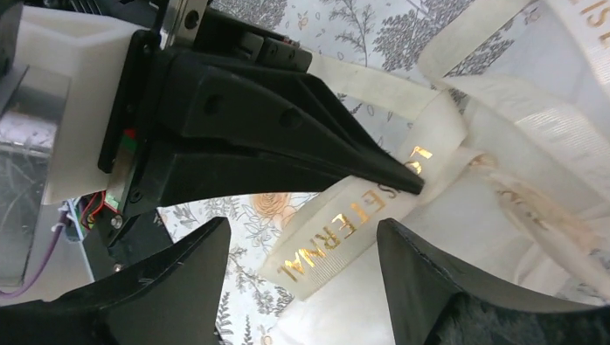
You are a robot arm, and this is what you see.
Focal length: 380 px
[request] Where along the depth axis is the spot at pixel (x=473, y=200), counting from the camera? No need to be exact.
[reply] 174 mm
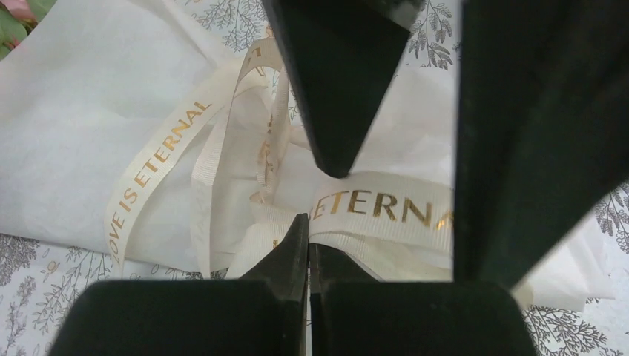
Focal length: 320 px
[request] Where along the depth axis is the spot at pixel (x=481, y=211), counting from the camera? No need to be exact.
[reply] 48 mm
